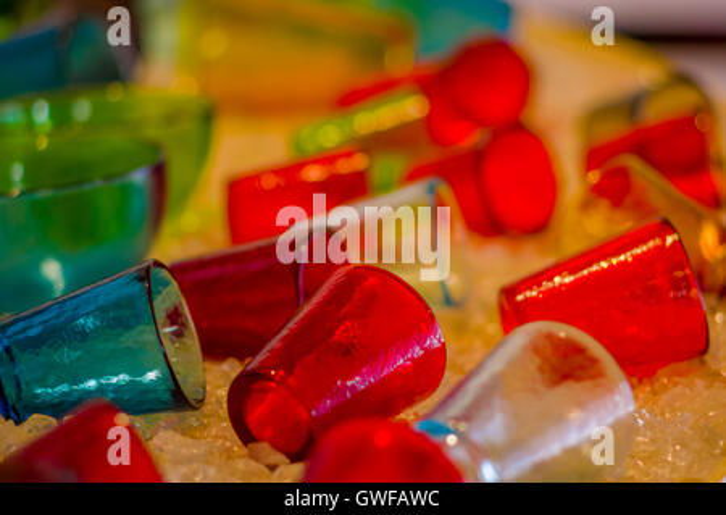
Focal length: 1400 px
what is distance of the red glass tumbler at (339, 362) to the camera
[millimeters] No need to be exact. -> 463 mm.
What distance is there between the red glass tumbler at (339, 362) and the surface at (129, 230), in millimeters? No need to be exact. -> 173 mm.
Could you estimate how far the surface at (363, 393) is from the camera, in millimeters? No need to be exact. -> 465 mm.
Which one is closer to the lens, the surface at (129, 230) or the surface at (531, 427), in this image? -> The surface at (531, 427).
